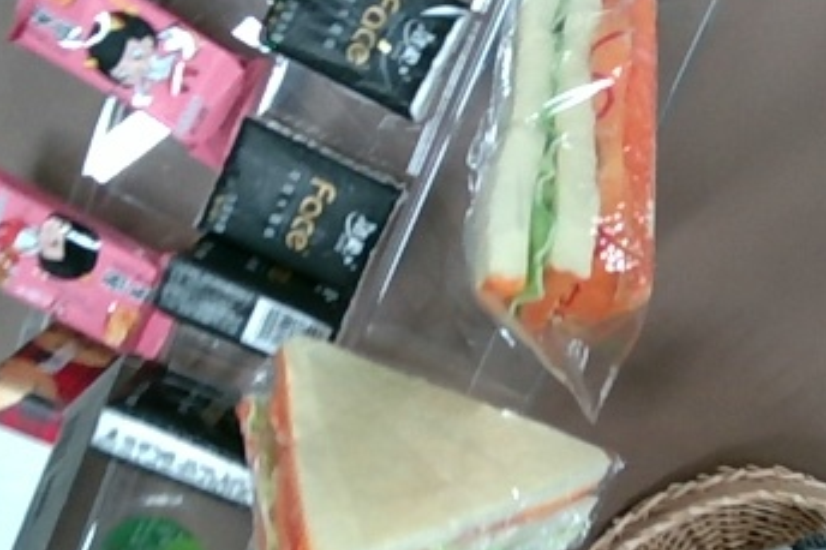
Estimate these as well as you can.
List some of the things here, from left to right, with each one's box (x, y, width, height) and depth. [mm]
black snack packet: [91, 363, 161, 144], 388 mm
black snack packet: [156, 235, 192, 120], 371 mm
black snack packet: [199, 120, 202, 173], 385 mm

